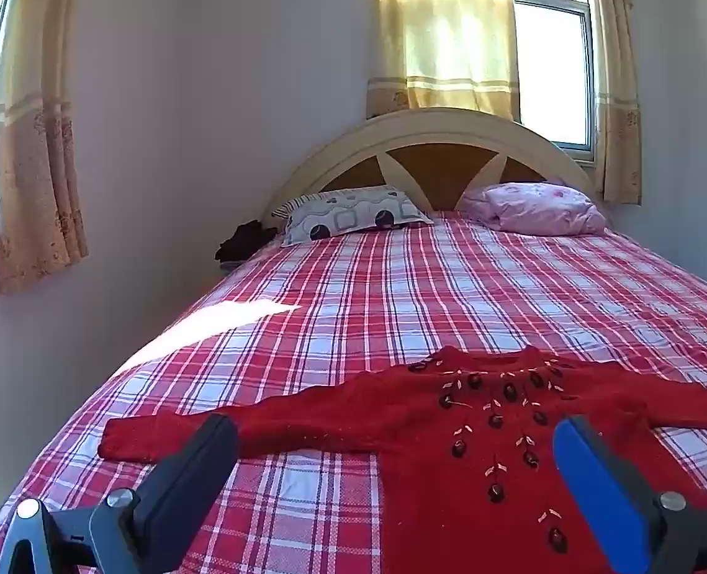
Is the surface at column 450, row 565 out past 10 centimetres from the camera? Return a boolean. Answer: True
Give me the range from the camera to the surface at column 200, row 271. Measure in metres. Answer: 2.14 metres.
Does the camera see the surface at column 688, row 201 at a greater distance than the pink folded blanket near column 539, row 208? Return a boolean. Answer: True
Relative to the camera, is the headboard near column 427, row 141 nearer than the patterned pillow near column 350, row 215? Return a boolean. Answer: False
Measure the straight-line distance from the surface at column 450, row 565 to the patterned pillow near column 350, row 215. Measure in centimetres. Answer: 135 centimetres.
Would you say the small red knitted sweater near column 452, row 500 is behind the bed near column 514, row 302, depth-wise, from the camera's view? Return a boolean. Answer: False
